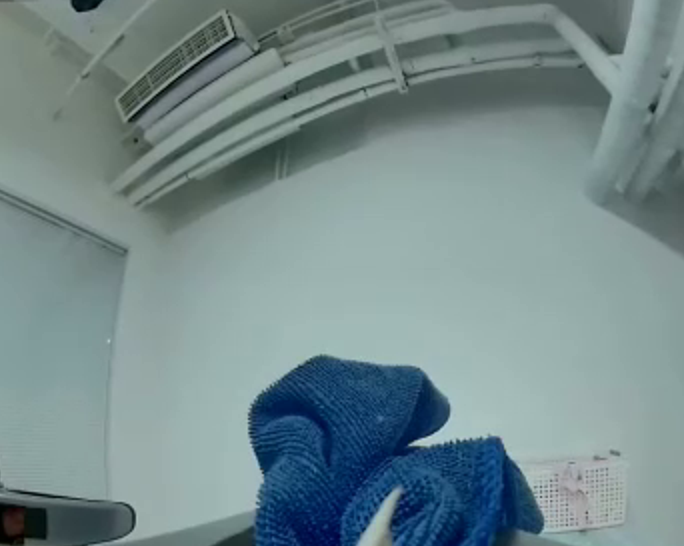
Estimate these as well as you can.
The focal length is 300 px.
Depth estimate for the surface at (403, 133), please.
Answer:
Looks like 173 cm.
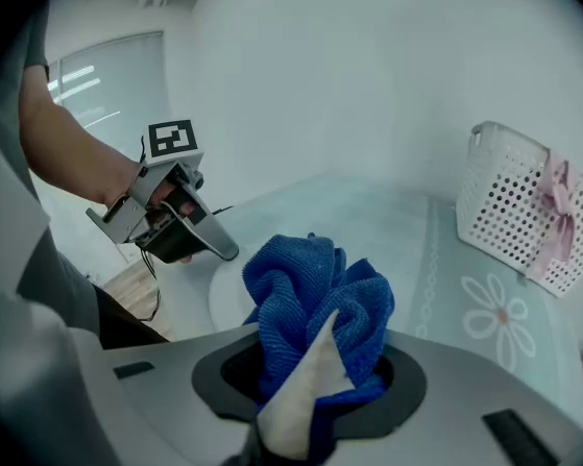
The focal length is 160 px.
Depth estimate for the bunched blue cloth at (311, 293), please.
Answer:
Looks like 9 cm.
